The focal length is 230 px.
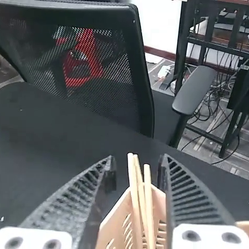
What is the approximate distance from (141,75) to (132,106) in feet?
0.33

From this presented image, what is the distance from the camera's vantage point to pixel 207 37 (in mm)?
1099

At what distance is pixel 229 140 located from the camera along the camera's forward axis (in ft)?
4.23

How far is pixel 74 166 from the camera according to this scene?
0.42 m

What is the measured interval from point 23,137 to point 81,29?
241 millimetres

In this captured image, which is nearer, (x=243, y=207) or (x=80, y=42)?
(x=243, y=207)

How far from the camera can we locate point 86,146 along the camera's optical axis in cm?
44.8

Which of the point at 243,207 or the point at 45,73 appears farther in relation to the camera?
the point at 45,73

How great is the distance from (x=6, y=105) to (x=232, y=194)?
502 millimetres

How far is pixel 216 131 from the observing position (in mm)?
1473

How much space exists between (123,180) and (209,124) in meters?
1.25

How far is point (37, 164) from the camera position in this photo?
424 millimetres

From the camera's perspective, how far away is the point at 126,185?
15.17 inches

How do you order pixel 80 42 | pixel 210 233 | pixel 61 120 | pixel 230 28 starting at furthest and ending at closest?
pixel 230 28 > pixel 61 120 > pixel 80 42 > pixel 210 233

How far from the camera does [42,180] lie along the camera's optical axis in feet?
1.31

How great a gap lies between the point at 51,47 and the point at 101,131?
0.605ft

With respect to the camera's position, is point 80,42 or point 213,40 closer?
point 80,42

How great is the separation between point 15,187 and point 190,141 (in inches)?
46.04

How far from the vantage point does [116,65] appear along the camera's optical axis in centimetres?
41.0

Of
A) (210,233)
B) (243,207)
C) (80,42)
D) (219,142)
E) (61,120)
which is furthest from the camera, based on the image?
(219,142)

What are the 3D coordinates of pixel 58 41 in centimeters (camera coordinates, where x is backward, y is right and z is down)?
(-42.2, -11.7, -14.7)

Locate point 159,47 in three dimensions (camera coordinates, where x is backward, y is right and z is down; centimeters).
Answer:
(-221.0, 33.6, -72.8)

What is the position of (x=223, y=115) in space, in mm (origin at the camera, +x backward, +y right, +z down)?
(-1568, 668, -61)
